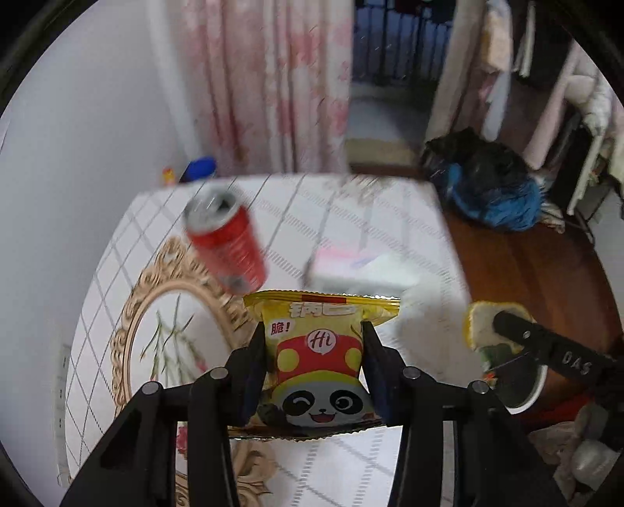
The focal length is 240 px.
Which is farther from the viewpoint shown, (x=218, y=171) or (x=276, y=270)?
(x=218, y=171)

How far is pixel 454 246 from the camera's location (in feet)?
2.75

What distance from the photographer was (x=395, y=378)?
0.245 feet

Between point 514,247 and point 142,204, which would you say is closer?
point 142,204

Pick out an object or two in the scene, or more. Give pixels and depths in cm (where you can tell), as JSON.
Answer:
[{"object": "yellow panda snack packet", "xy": [318, 350], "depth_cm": 9.2}, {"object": "red soda can", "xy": [226, 246], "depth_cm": 18.7}, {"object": "slice", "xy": [481, 323], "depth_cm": 14.6}, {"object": "round table", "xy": [369, 468]}, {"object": "white-and-pink box", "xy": [359, 269], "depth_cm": 22.5}]

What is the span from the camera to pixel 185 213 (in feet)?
0.59

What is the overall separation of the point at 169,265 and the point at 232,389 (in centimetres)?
27.4

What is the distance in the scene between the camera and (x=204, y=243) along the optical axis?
0.18 m

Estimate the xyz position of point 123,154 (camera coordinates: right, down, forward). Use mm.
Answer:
(-637, -367, 543)

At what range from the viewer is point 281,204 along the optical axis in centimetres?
33.9

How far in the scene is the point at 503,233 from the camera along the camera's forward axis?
0.88m

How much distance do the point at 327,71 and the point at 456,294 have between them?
0.81m

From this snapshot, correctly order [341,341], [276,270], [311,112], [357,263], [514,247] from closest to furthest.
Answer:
[341,341], [357,263], [276,270], [311,112], [514,247]

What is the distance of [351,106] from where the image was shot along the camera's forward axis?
1.65 meters

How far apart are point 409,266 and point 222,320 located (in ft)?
0.75

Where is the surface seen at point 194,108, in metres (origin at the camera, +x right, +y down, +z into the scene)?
(-0.545, -0.710, 0.818)

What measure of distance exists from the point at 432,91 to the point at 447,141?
1.54 m

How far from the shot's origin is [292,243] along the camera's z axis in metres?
0.30
